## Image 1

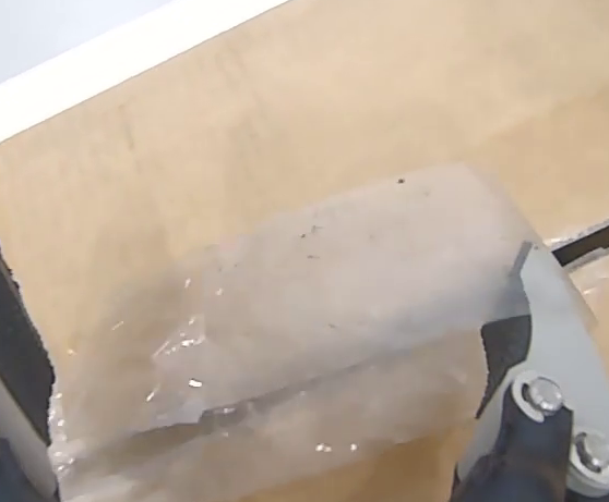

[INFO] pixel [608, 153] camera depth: 151 millimetres
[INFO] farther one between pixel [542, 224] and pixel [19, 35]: pixel [19, 35]
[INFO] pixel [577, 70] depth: 161 millimetres
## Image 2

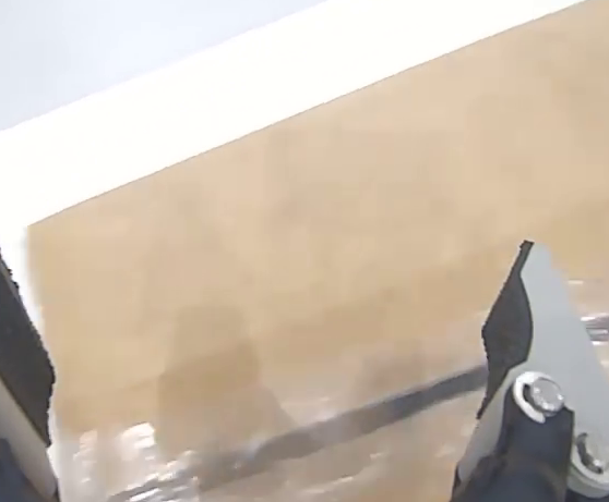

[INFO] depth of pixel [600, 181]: 196 millimetres
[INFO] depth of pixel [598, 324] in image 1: 146 millimetres
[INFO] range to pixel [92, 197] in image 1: 173 millimetres
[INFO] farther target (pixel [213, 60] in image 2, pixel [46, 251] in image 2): pixel [213, 60] in image 2
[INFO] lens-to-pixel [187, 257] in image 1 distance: 158 millimetres
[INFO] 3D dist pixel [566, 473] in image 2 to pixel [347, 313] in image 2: 114 millimetres
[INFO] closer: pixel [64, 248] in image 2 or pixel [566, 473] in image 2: pixel [566, 473] in image 2
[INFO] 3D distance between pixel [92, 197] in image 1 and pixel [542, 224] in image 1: 141 millimetres
